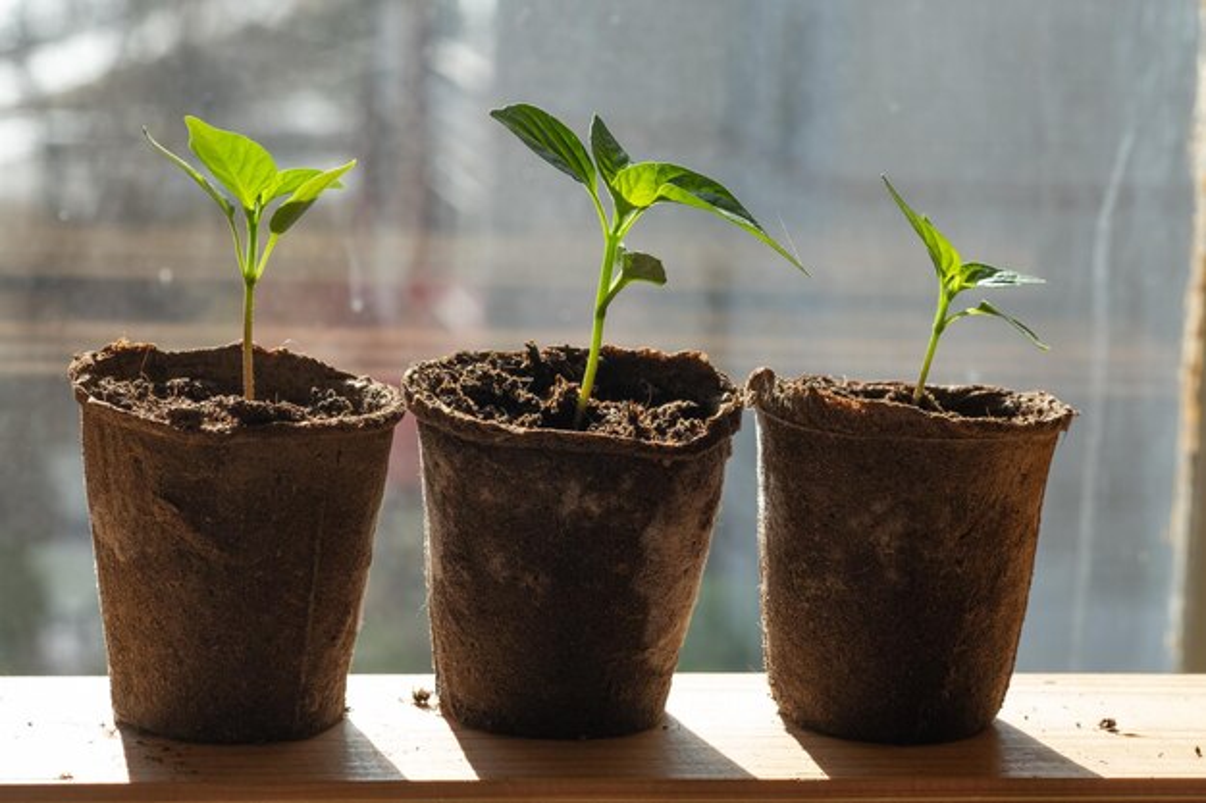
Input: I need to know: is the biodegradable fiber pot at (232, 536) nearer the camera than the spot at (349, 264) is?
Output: yes
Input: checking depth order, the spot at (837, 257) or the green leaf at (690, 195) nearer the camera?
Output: the green leaf at (690, 195)
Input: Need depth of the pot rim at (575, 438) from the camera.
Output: about 59 cm
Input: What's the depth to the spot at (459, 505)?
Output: about 60 cm
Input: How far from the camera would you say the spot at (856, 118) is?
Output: about 82 cm
